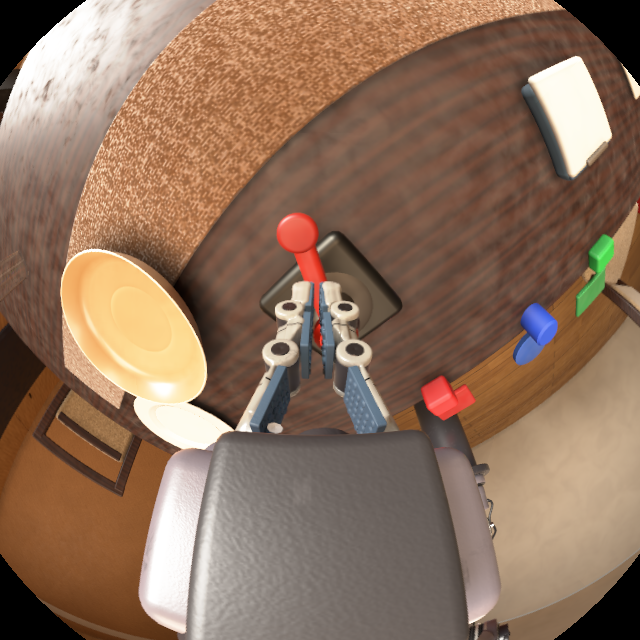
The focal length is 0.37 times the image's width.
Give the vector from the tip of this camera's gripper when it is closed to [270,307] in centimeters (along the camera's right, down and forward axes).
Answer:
(-5.4, -0.9, 12.7)

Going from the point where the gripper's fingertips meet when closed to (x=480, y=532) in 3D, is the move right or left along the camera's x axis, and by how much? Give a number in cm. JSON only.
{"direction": "right", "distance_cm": 3.5}

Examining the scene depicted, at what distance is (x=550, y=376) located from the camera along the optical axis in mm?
1734

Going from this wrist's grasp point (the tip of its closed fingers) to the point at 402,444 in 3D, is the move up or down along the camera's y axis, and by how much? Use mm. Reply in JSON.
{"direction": "down", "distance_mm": 22}

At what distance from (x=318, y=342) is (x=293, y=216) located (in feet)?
0.40

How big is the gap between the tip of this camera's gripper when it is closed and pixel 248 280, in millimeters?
155

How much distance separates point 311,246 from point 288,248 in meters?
0.02

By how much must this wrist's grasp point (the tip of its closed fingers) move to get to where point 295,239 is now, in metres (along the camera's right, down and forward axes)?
(-0.015, -0.051, 0.020)

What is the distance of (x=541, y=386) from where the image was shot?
182.3 cm

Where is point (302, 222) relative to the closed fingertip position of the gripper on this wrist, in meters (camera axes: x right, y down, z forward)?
(-0.010, -0.061, 0.013)

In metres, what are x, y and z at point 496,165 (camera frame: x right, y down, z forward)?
(0.202, -0.177, 0.179)

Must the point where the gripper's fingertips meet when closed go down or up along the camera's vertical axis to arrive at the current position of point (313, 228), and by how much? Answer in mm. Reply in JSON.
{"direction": "up", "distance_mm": 58}

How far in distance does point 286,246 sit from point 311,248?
1.8 centimetres

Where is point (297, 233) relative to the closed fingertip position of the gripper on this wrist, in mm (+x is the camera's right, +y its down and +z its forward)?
(-14, -55, 18)

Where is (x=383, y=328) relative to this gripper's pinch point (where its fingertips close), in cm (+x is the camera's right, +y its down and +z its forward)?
(8.6, 1.6, 16.9)

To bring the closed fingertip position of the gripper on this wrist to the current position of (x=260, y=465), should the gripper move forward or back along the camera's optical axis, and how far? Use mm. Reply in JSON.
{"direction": "back", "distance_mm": 115}

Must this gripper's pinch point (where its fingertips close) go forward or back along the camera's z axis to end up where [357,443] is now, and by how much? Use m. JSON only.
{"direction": "back", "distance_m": 0.112}

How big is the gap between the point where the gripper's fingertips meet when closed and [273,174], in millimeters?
154

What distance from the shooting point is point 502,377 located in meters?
1.62

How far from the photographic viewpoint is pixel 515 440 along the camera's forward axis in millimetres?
2112
